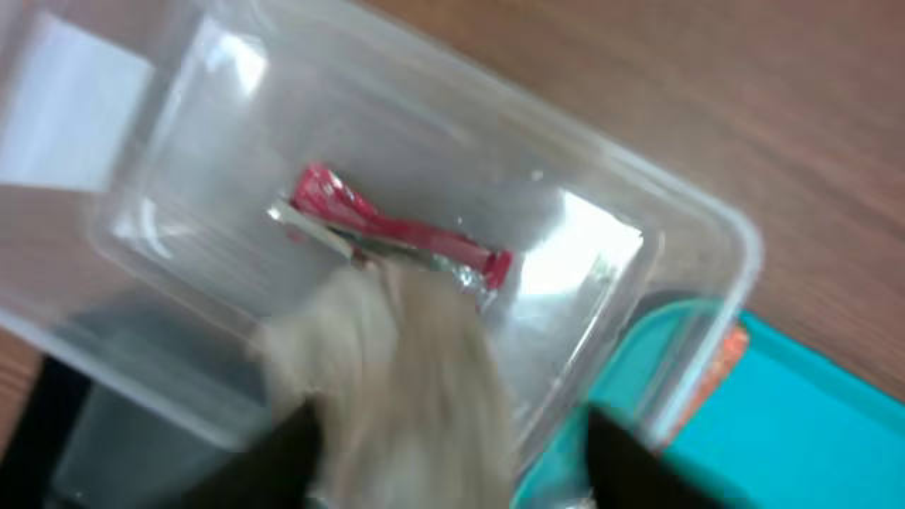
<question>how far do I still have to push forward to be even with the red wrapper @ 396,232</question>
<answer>18.6 cm.</answer>
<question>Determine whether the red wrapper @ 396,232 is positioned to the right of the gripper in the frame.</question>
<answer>No.</answer>
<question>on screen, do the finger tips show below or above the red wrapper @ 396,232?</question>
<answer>Below.</answer>
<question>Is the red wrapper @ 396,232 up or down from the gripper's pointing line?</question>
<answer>Down.</answer>
